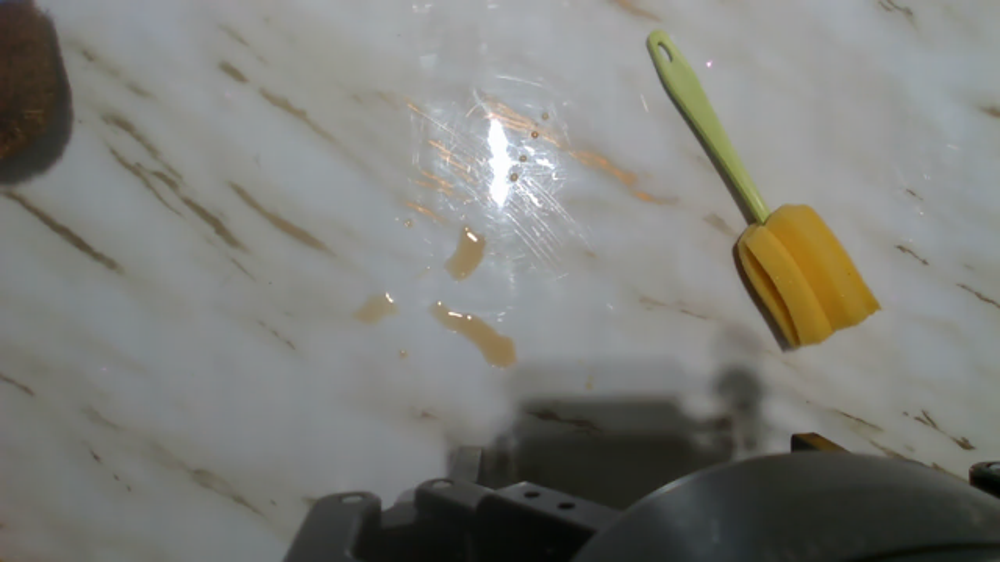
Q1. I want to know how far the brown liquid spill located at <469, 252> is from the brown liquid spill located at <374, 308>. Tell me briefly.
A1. The distance is about 6.7 centimetres.

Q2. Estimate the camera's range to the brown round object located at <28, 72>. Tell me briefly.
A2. The camera is 40.2 centimetres from the brown round object located at <28, 72>.

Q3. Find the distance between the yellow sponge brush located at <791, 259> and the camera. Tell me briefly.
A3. It's about 38.7 centimetres away.

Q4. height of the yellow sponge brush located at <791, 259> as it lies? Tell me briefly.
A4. I'd say 4.6 centimetres.

